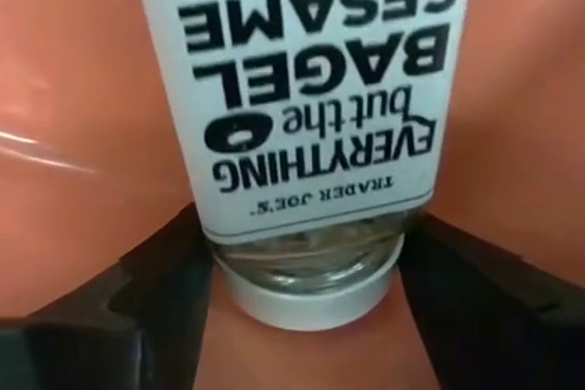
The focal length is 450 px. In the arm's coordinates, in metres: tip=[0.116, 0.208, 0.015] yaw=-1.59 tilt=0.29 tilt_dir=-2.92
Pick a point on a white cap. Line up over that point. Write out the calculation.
White cap: at (311, 306)
Spot straight below the gripper: (305, 222)
Gap right in the image ~ -0.002 m
Gap up in the image ~ -0.004 m
Image right, in the arm's axes = (cos(yaw), sin(yaw)) = (cos(-1.59), sin(-1.59)) = (-0.019, -1.000)
Image up, in the arm's axes = (-sin(yaw), cos(yaw)) = (1.000, -0.019)
Move = gap right * image right + gap up * image up = -0.002 * (-0.019, -1.000) + (-0.004) * (1.000, -0.019) = (-0.004, 0.002) m
Target = tip + move = (0.116, 0.208) + (-0.004, 0.002) = (0.112, 0.210) m
Length of the move = sqrt((-0.004)**2 + 0.002**2) = 0.004 m
Lined up before moving (within 0.02 m)? 0.004 < 0.02, so yes
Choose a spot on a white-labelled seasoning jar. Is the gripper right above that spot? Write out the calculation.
White-labelled seasoning jar: at (298, 77)
Spot straight below the gripper: (305, 222)
Gap right in the image ~ -0.007 m
Gap up in the image ~ 0.049 m
Image right, in the arm's axes = (cos(yaw), sin(yaw)) = (cos(-1.59), sin(-1.59)) = (-0.019, -1.000)
Image up, in the arm's axes = (-sin(yaw), cos(yaw)) = (1.000, -0.019)
Move = gap right * image right + gap up * image up = -0.007 * (-0.019, -1.000) + 0.049 * (1.000, -0.019) = (0.049, 0.006) m
Target = tip + move = (0.116, 0.208) + (0.049, 0.006) = (0.165, 0.214) m
Length of the move = sqrt(0.049**2 + 0.006**2) = 0.049 m
Lined up (within 0.02 m)? 0.049 >= 0.02, so no
